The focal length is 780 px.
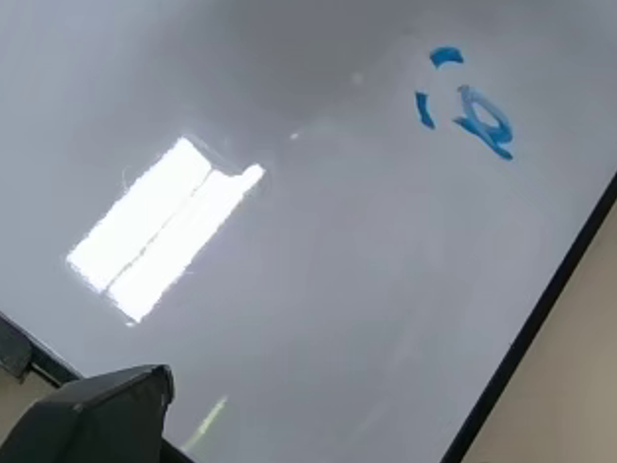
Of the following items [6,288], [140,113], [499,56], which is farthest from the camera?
[499,56]

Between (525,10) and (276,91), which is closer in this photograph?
(276,91)

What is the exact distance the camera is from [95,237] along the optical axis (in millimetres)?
171

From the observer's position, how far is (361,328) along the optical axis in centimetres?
18.2

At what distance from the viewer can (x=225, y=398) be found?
16.7 cm

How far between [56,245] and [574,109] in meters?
0.15

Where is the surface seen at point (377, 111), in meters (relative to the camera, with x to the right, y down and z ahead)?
(0.018, -0.030, 0.203)

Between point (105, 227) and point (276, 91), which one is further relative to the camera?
point (276, 91)

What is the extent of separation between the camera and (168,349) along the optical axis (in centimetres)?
16.7

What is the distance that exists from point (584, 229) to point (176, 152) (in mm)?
111

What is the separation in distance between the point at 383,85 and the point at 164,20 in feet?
0.18

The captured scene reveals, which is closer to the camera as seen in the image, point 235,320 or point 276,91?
point 235,320

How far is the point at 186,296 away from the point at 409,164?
0.222 ft

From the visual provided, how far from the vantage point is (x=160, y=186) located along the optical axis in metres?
0.18

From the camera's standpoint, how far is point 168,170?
181 millimetres

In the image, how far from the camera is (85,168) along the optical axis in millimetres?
175

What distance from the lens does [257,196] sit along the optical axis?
0.608ft

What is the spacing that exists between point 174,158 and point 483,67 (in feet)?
0.30

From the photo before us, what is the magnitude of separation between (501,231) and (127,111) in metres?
0.10

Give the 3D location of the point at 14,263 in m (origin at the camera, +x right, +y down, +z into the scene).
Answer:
(-0.060, 0.007, 0.164)

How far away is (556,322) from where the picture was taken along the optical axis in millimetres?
208

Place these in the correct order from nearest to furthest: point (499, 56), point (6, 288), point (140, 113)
point (6, 288), point (140, 113), point (499, 56)

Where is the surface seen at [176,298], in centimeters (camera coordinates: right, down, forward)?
(-2.9, 1.5, 17.2)
